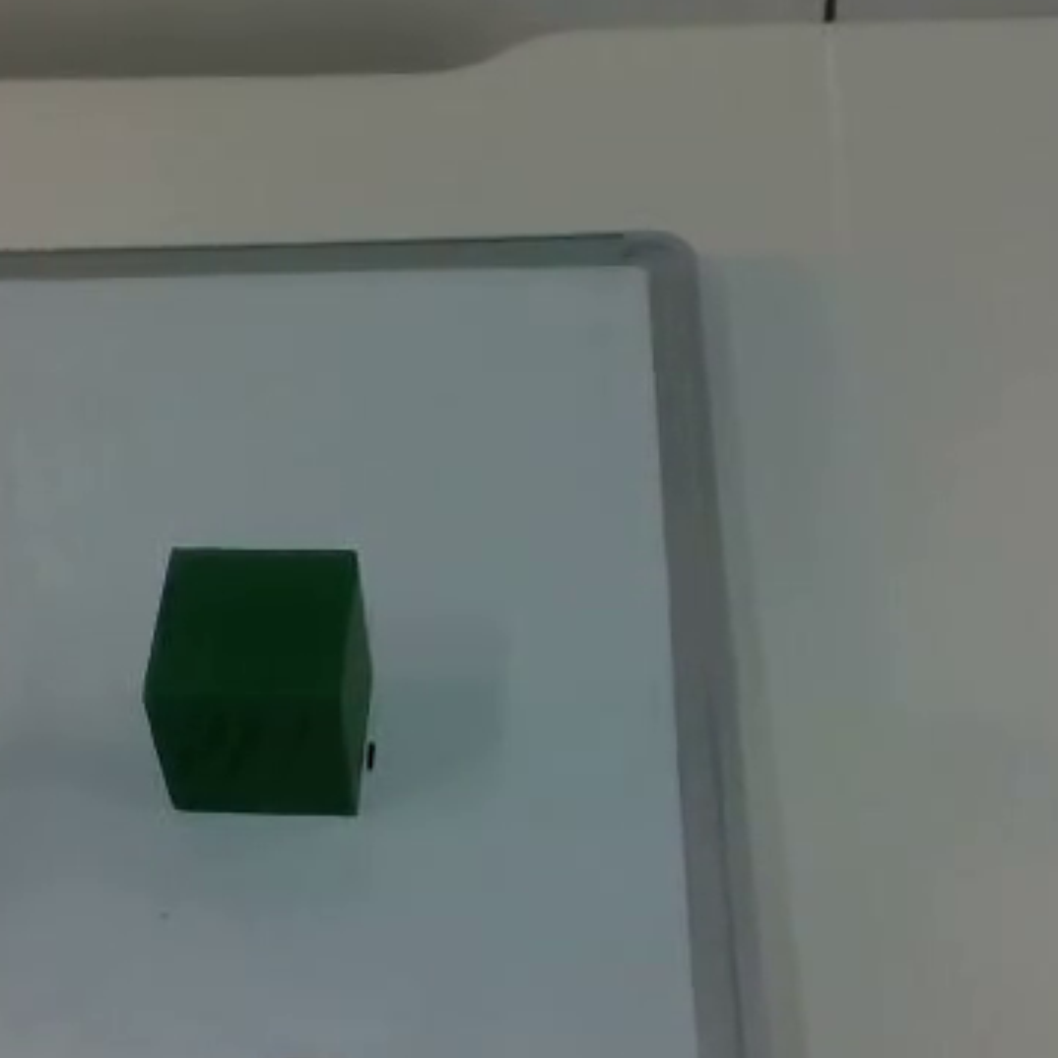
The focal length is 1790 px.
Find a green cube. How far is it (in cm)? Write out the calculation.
Pixel: (261, 642)
Edge pixels: (258, 551), (258, 811)
Size in the image = 811 - 551 = 260 px
Physical size ~ 6.7 cm
Distance from the camera = focal length * physical size / size in the image = 1790 * 6.7 / 260 = 46.1 cm
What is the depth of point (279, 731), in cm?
43.8
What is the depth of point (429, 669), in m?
0.496
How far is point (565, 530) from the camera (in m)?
0.527
